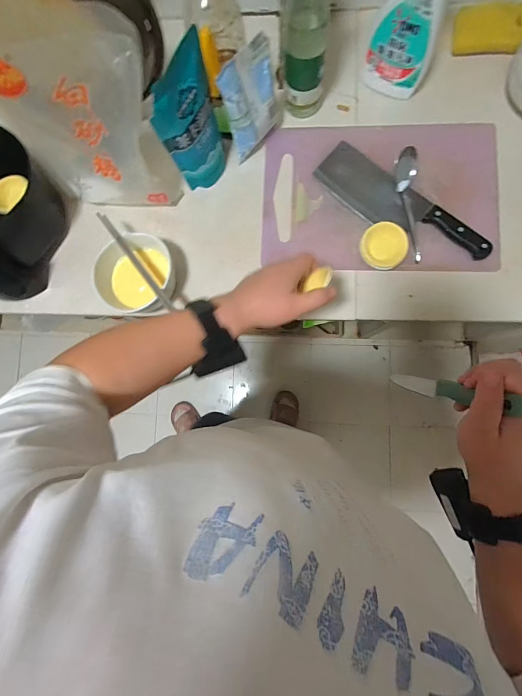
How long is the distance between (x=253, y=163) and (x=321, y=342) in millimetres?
812

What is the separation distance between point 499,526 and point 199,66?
60.1cm

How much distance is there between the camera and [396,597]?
0.204m

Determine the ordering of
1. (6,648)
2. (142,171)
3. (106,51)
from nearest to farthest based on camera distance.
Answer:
(6,648), (106,51), (142,171)

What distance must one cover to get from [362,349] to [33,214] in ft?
3.558

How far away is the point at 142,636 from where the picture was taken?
0.137 meters

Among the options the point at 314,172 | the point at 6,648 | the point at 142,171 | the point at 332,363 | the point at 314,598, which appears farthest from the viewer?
the point at 332,363

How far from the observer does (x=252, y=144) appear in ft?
1.740

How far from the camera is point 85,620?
0.134 metres

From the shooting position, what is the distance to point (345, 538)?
22.6 cm

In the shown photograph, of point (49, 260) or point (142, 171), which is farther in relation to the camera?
point (49, 260)

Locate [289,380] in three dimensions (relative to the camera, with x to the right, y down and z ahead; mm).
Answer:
(113, 128, 1304)

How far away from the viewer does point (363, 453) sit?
1255 mm

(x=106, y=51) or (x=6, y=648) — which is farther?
(x=106, y=51)

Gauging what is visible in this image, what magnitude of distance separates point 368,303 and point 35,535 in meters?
0.490

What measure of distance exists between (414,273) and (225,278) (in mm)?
299

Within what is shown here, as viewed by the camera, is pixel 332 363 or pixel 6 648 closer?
pixel 6 648

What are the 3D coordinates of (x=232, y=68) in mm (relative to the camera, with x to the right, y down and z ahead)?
(-38, -363, 424)

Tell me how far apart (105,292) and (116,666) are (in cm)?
48.1

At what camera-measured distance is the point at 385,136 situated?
526 millimetres

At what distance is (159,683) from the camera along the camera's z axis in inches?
5.02

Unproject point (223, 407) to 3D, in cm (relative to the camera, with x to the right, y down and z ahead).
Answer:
(-15.1, 23.7, 130.9)

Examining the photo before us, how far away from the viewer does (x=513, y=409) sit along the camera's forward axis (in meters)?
0.275
